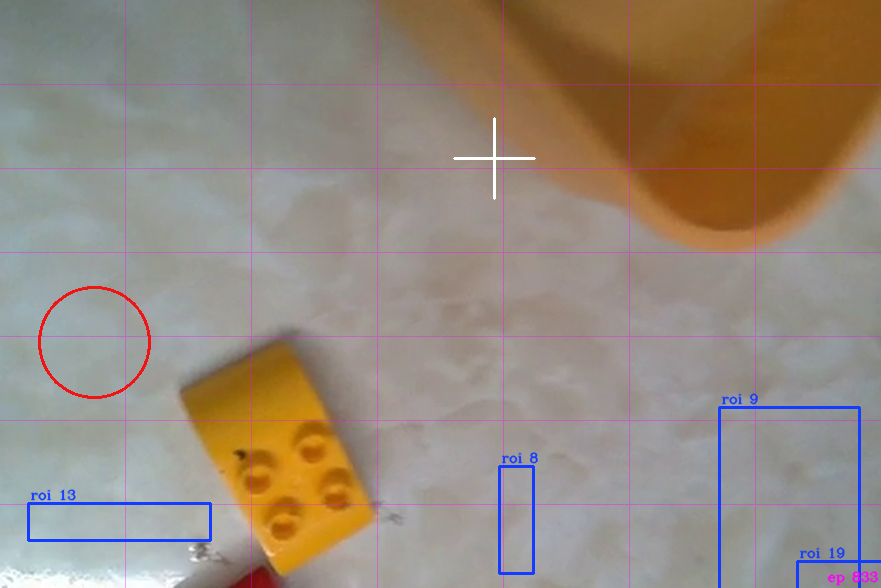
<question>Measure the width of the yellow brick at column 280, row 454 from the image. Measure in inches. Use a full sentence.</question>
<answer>The yellow brick at column 280, row 454 is roughly 1.2 in across.</answer>
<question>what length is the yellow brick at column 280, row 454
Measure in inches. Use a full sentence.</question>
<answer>In real life, the yellow brick at column 280, row 454 is about 2.3 in long.</answer>
